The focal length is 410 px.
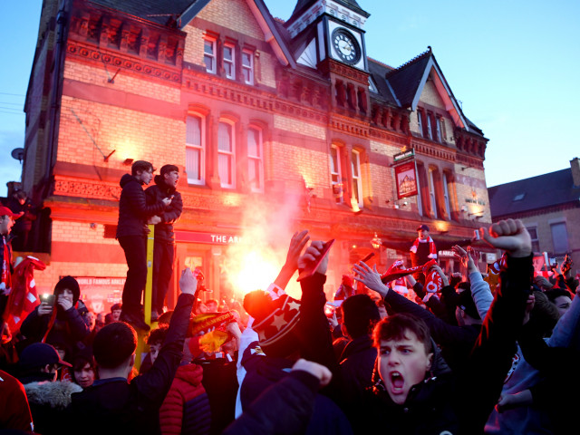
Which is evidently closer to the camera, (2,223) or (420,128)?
(2,223)

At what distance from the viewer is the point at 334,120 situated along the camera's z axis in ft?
53.6

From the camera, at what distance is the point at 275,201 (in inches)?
543

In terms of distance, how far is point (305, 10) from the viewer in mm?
17828

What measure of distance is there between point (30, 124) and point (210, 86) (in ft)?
24.5

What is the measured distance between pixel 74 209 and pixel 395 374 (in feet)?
32.8

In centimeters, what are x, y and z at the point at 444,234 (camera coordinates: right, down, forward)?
(726, 79, 1909)

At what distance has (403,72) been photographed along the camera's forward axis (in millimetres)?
21359

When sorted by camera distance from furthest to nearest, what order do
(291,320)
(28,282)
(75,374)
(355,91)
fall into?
(355,91) → (28,282) → (75,374) → (291,320)

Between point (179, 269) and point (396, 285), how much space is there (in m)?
6.48

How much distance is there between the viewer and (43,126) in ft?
42.4

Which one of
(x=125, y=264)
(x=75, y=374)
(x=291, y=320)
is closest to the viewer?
(x=291, y=320)

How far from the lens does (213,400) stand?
10.7ft

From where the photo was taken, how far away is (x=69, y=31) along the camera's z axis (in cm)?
1087

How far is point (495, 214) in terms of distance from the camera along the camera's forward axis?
128 ft

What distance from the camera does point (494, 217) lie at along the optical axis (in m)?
39.2

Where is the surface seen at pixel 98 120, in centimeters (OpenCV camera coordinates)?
(-516, -260, 1095)

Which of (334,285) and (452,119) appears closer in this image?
(334,285)

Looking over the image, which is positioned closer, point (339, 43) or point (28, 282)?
point (28, 282)

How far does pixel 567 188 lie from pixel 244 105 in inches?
1292

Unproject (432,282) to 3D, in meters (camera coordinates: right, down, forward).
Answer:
(2.33, 1.06, 6.62)

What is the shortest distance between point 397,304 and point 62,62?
11.5 metres

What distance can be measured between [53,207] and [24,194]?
40.7 inches
